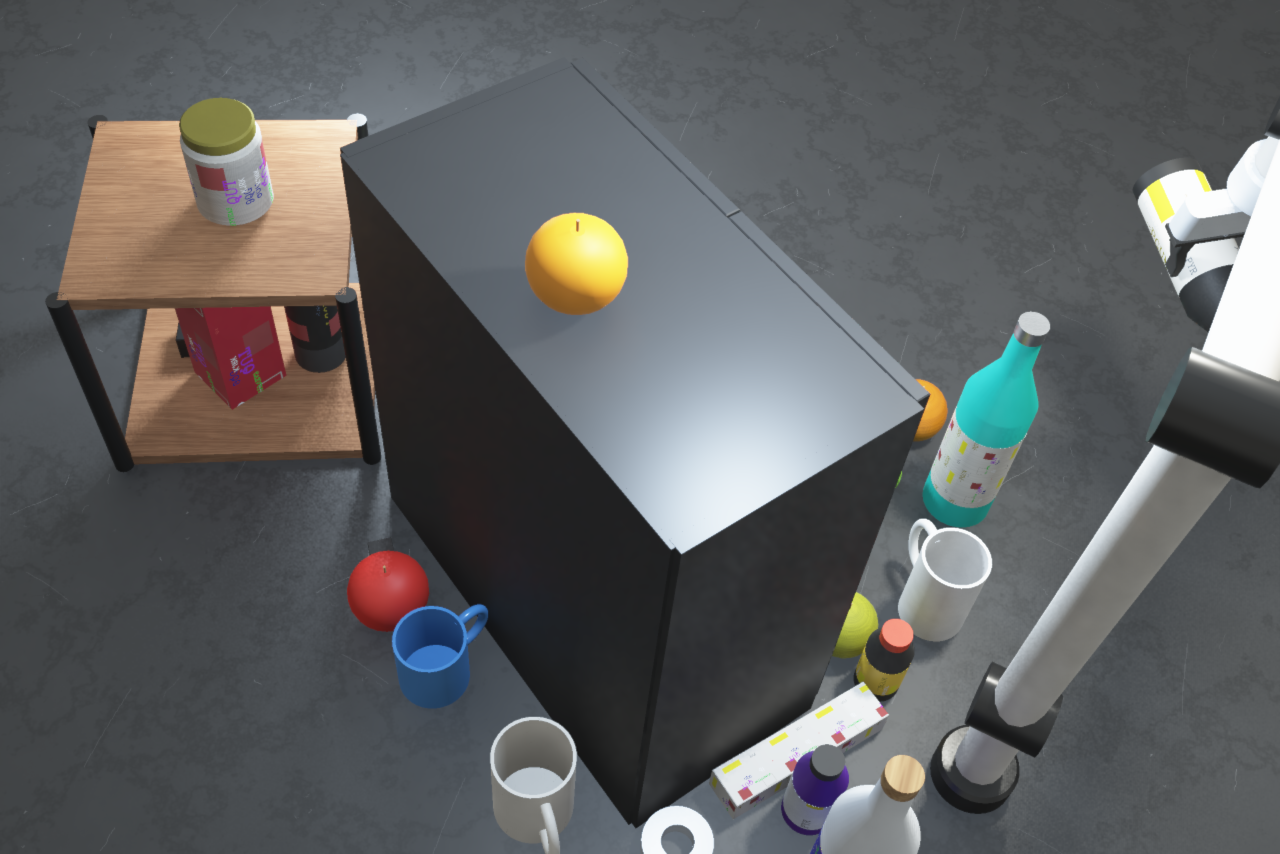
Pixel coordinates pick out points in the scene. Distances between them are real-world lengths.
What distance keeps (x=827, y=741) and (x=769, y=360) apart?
1.589 feet

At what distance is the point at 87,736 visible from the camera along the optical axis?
4.306 ft

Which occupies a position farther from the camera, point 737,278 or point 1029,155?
point 1029,155

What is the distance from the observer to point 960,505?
1.487 meters

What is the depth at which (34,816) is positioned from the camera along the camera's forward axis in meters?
1.263

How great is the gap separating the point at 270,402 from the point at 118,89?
610 mm

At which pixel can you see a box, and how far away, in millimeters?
(791, 744), 1316 millimeters

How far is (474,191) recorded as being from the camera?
1.084 m

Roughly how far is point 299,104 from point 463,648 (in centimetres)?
90.9

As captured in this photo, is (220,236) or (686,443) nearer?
(686,443)

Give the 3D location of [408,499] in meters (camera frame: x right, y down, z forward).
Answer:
(-0.242, 0.076, 1.434)

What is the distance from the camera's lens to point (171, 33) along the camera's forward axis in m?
1.939

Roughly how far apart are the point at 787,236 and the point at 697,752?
2.539 ft

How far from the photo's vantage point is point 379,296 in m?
1.187

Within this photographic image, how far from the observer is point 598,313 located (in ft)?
3.331

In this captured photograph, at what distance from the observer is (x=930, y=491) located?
4.965ft

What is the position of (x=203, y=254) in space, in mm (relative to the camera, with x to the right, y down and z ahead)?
(-424, -168, 1331)

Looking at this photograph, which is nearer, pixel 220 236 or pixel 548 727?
pixel 548 727
